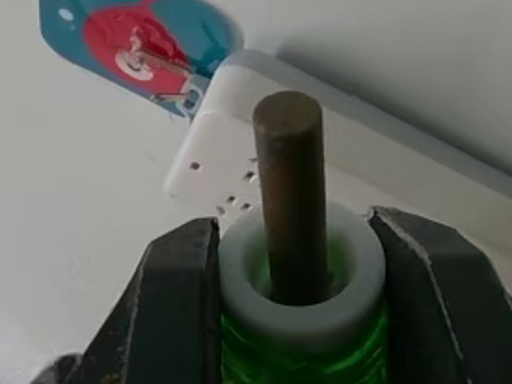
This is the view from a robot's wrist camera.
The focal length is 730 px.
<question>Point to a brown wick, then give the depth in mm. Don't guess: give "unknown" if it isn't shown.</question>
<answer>(285, 174), 79 mm</answer>
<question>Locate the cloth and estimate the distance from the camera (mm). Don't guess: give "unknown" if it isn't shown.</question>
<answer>unknown</answer>
